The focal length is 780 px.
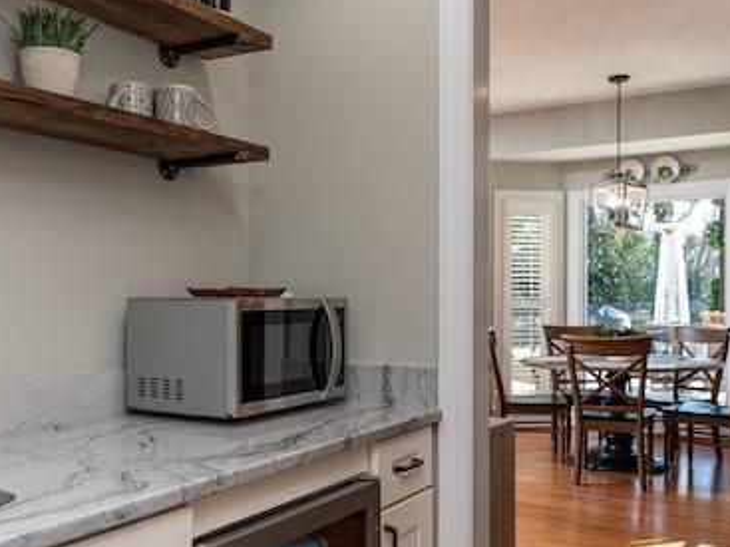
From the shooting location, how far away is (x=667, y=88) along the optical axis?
600 cm

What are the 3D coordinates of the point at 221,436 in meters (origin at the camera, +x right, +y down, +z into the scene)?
(-0.32, 0.36, 1.72)

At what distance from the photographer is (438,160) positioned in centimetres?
219

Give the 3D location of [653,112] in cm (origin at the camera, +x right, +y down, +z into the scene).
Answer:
(220, -123, 618)

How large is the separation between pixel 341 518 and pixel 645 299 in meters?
6.14

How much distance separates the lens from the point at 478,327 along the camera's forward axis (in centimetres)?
217

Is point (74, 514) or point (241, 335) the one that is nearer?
point (74, 514)

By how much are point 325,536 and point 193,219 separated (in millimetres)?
1075

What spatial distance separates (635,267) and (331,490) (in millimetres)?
6138

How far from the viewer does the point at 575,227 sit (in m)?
7.38

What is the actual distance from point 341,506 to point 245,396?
0.36m

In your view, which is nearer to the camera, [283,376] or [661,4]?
[283,376]

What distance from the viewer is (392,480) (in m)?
1.93

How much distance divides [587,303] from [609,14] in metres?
3.55

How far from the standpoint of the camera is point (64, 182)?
1946 mm

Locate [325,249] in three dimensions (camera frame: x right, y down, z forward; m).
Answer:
(-0.12, -0.07, 2.40)

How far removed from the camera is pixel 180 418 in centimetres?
196

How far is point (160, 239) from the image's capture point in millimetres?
2234

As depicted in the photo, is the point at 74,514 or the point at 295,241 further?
the point at 295,241

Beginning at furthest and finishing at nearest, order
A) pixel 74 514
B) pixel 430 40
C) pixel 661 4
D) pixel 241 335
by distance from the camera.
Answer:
1. pixel 661 4
2. pixel 430 40
3. pixel 241 335
4. pixel 74 514

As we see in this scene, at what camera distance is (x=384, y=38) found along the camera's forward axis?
2.30m

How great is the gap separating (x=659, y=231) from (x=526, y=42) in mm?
2935

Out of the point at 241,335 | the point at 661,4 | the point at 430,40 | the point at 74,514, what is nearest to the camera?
the point at 74,514
